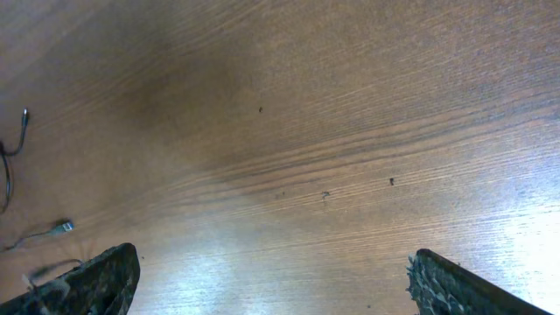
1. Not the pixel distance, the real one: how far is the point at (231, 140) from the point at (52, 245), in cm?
Approximately 41.5 centimeters.
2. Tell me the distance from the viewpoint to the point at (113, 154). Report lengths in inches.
15.4 inches or so.
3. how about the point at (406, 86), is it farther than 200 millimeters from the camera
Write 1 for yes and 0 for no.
1
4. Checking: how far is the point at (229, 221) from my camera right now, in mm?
It's 342 millimeters away.
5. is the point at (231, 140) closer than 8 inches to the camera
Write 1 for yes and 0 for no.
0
